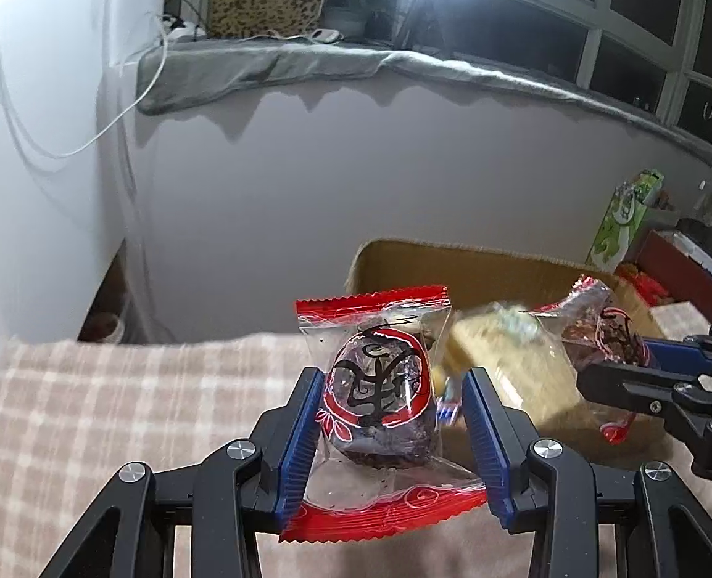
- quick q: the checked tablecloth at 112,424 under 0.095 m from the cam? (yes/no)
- no
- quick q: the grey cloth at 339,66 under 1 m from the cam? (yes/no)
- yes
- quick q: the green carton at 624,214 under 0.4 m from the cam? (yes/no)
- no
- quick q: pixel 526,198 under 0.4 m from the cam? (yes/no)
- no
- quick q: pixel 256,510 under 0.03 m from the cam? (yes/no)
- no
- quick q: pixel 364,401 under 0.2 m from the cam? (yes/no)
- yes
